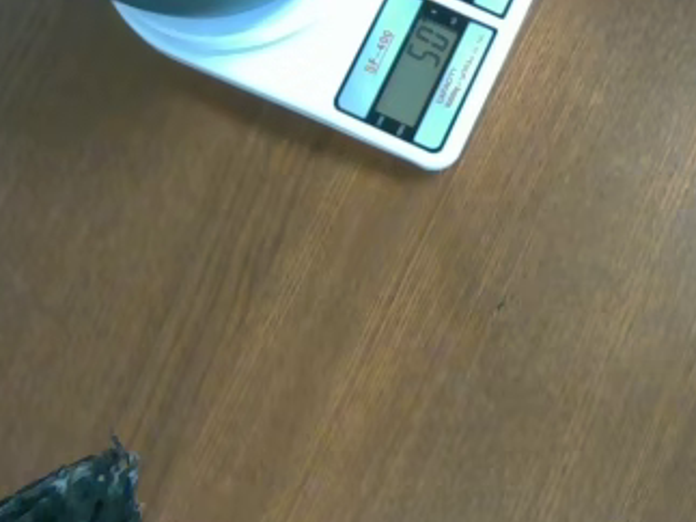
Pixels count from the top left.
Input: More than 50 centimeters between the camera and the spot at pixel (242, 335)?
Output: no
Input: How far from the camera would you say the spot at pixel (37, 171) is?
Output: around 39.1 centimeters
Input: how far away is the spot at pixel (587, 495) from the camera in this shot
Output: around 29.9 centimeters
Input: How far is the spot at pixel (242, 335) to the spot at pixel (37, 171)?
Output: around 14.2 centimeters
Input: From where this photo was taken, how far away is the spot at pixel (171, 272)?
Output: around 36.4 centimeters
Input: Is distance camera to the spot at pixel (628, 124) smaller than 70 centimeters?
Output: yes
